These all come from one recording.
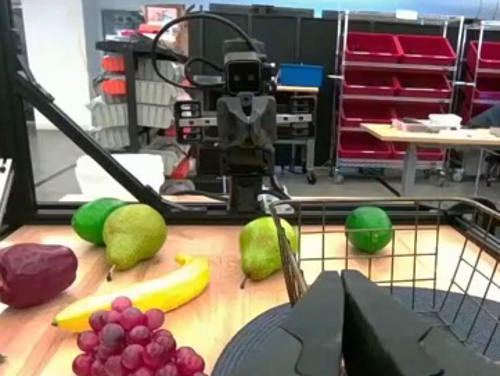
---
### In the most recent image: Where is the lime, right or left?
Left.

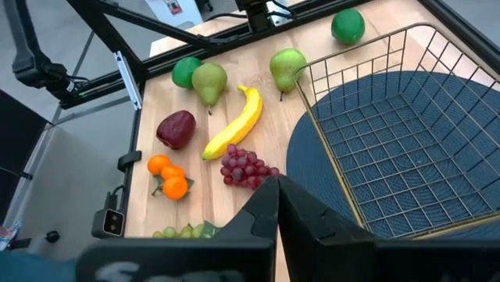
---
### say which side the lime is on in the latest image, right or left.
Right.

